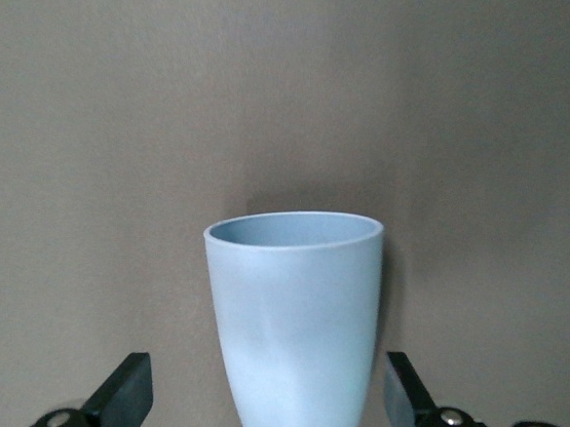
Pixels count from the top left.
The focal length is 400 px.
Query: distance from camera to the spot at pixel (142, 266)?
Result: 22.2 centimetres
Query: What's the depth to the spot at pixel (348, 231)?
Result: 19.4 centimetres
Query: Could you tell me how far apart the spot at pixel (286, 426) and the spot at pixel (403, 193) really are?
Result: 12.5 centimetres
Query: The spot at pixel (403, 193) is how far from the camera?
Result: 20.7 centimetres
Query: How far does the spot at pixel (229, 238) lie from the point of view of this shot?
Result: 19.1 centimetres
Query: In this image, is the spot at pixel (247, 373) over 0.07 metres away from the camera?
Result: yes
